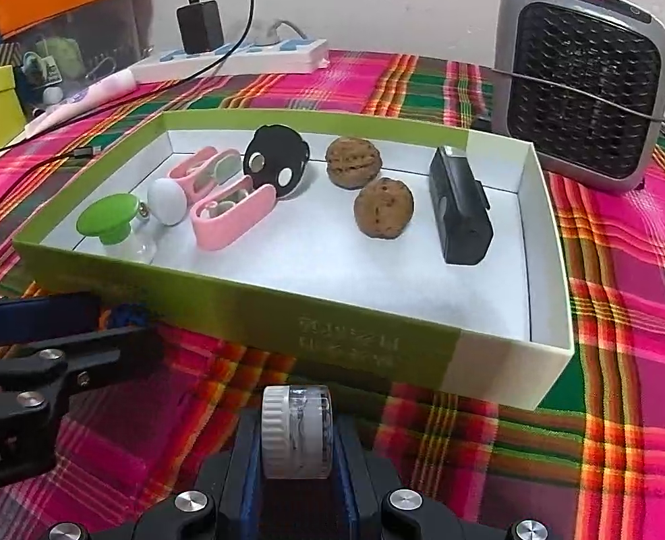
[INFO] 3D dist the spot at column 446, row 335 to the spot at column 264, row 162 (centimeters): 14.7
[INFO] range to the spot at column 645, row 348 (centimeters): 14.8
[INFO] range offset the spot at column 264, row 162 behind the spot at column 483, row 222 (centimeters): 5.1
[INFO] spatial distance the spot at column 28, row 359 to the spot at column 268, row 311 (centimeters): 7.7
